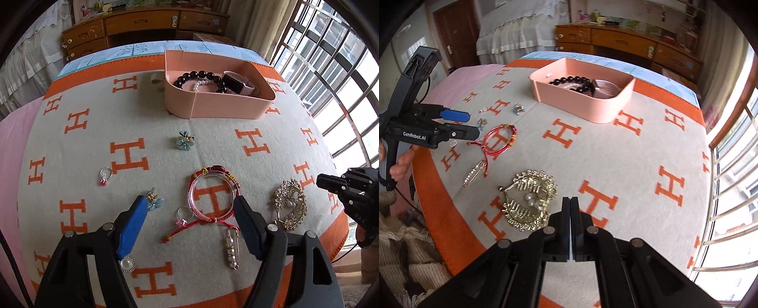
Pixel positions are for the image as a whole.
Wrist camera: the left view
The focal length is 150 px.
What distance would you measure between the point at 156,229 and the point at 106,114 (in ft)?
0.572

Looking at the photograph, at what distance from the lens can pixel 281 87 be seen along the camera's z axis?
11.62 inches

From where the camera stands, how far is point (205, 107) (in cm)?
18.3

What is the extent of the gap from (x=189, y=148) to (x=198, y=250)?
119mm

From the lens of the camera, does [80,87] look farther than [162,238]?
Yes

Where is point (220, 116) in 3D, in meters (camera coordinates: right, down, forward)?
(0.048, -0.065, 0.204)

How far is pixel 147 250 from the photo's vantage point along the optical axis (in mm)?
126

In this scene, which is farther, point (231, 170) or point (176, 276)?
point (231, 170)

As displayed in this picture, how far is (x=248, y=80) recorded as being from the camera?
0.233 metres

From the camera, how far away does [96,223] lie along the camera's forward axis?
127 millimetres

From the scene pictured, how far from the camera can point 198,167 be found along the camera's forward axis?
0.171 meters

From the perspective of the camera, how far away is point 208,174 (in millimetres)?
166

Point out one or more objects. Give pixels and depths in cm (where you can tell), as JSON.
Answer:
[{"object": "wooden dresser", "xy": [142, 21]}, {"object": "pearl brooch", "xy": [128, 263], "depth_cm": 11.6}, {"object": "pink tray", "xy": [227, 107], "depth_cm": 18.8}, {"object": "black bead bracelet", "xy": [198, 76]}, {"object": "pink watch", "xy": [239, 83], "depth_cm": 20.8}, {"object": "pearl pin", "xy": [231, 247], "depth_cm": 13.2}]

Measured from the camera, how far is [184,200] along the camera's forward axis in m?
0.153

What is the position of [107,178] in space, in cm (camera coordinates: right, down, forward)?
(-9.3, 2.1, 14.9)

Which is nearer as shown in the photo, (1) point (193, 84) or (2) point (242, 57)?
(1) point (193, 84)

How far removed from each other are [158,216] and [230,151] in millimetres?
120

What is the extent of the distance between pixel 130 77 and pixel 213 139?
19.5cm
